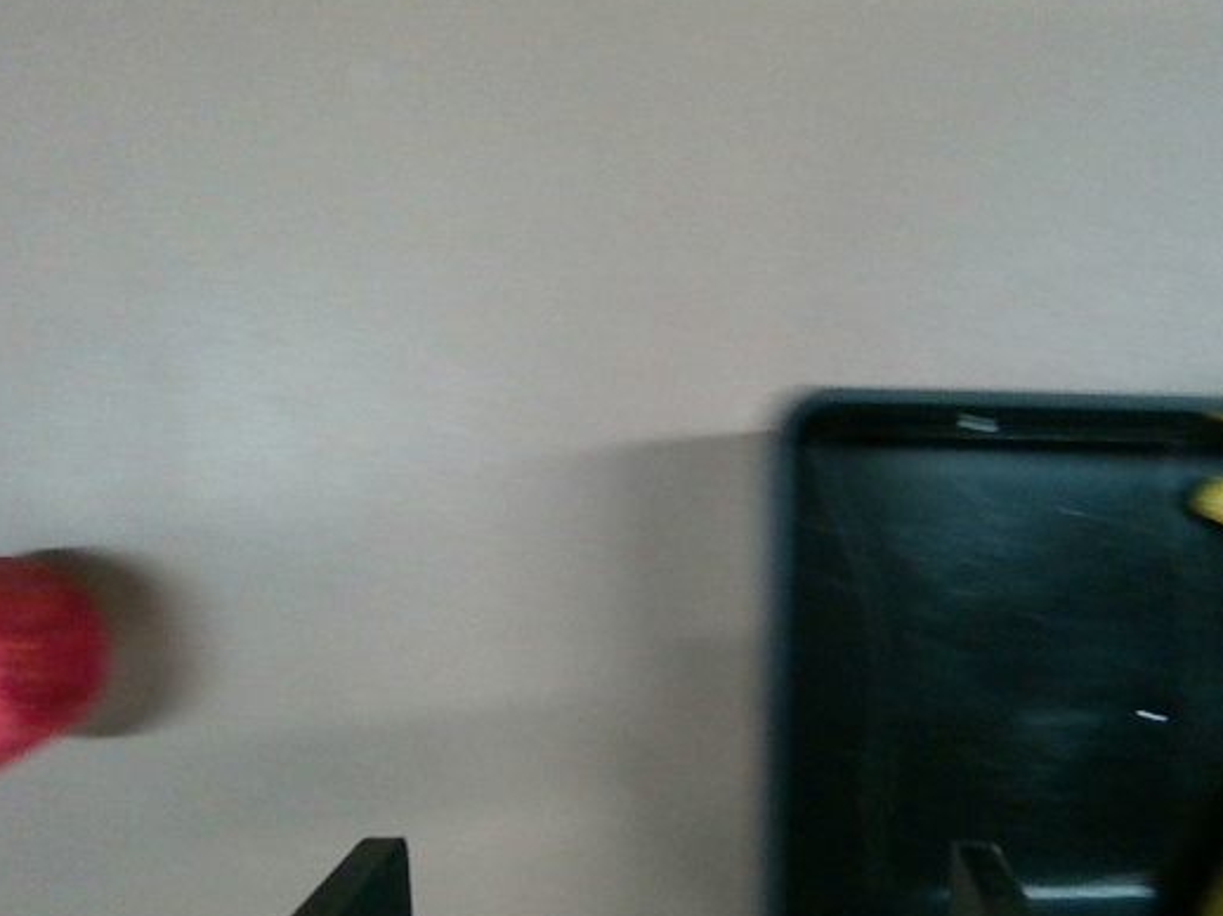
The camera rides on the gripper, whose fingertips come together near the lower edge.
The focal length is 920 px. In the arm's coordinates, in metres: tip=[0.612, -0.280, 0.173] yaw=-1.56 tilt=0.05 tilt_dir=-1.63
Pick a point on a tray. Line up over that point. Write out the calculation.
Tray: at (789, 747)
Where the gripper would land: (686, 670)
Gap right in the picture ≈ 0.039 m
Gap up in the picture ≈ -0.030 m
Picture right, in the arm's axes = (cos(yaw), sin(yaw)) = (cos(-1.56), sin(-1.56)) = (0.011, -1.000)
Picture up, in the arm's axes = (-sin(yaw), cos(yaw)) = (1.000, 0.011)
Move = gap right × picture right + gap up × picture up = 0.039 × (0.011, -1.000) + (-0.030) × (1.000, 0.011) = (-0.030, -0.039) m
Goal = tip + move = (0.612, -0.280) + (-0.030, -0.039) = (0.582, -0.319) m
Distance to move = √((-0.030)² + (-0.039)²) = 0.049 m
Already lined up (within 0.02 m)? 0.049 ≥ 0.02, so no
